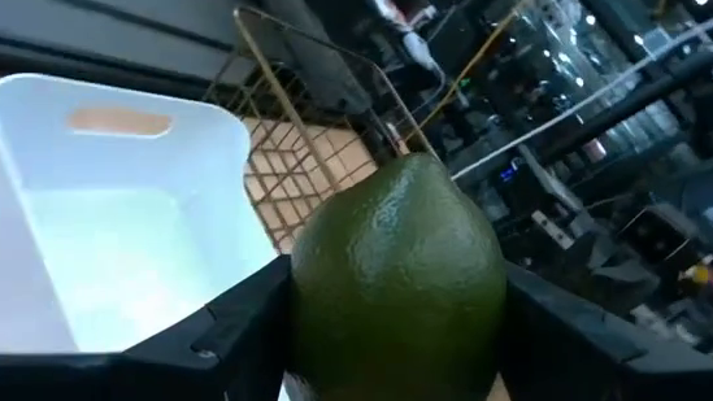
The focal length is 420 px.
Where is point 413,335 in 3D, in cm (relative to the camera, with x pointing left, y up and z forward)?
(-1.0, -2.4, 7.5)

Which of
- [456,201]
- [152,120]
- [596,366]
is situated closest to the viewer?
[596,366]

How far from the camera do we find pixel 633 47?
9.212 ft

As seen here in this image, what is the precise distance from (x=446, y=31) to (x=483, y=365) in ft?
9.539

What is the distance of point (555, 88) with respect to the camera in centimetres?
301.6

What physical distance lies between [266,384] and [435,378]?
0.033 meters

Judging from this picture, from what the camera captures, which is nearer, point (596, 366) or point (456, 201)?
point (596, 366)

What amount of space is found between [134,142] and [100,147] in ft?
0.059

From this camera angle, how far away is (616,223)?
16.22 inches

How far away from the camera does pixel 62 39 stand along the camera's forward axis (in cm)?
28.9

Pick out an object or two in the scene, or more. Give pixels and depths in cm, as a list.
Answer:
- green lime [399,287]: 7.5 cm

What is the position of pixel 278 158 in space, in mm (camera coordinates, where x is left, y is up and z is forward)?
(80, 43, 431)

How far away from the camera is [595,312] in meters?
0.077

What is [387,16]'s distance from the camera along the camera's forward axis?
6.179ft

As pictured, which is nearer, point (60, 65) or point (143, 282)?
point (143, 282)

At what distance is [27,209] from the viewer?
139 millimetres

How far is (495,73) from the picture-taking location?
10.432 feet

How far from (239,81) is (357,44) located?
10.790 feet
